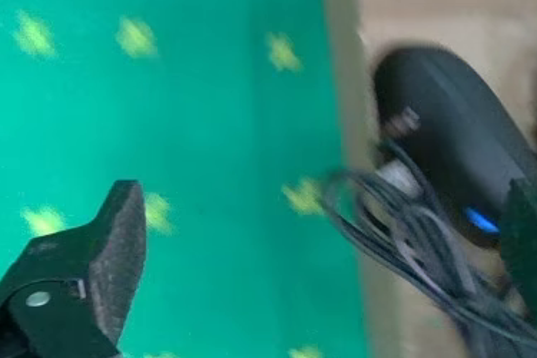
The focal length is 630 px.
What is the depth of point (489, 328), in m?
0.263
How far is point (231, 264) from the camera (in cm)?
27.4
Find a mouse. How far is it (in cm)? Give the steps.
Position in the image: (441, 112)
Endpoints: (417, 167), (499, 102)
Size in the image = sqrt((499 - 417)^2 + (167 - 102)^2) = 105 px
Real size ≈ 4.6 cm
Distance from the camera = focal length * real size / size in the image = 630 * 4.6 / 105 = 27.6 cm
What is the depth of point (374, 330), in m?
0.286
